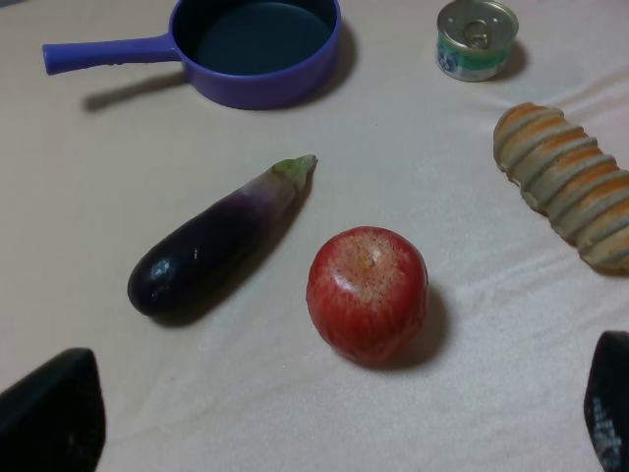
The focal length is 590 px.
Prompt: Which side of centre, right or left, is the only one the tin can at x=477, y=29 is absent from?
Response: left

Prompt: Splitting the image down the middle, would the right piece hold more or less of the tin can at x=477, y=29 than the left piece?
Response: more

